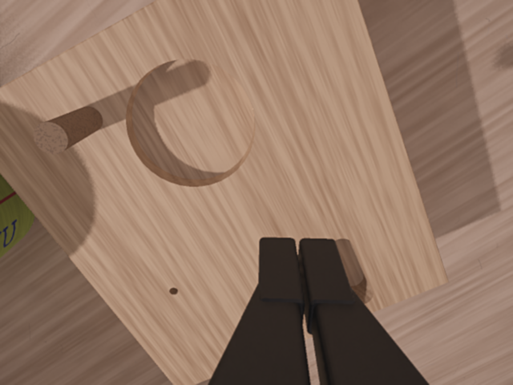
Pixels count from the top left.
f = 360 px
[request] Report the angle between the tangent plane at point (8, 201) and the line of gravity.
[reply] 0°
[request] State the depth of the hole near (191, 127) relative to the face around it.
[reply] 0.9 cm
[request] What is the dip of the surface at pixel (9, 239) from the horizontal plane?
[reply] 89°
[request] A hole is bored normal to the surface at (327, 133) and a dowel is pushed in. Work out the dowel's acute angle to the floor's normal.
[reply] 0°
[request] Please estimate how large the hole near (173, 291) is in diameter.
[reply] 0.4 cm
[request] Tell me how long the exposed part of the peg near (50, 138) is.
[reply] 3.2 cm
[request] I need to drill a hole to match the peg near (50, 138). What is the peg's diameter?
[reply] 1.0 cm
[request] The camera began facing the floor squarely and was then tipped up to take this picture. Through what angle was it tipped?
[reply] 22°
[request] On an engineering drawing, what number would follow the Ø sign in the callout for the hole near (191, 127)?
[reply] 5.2 cm
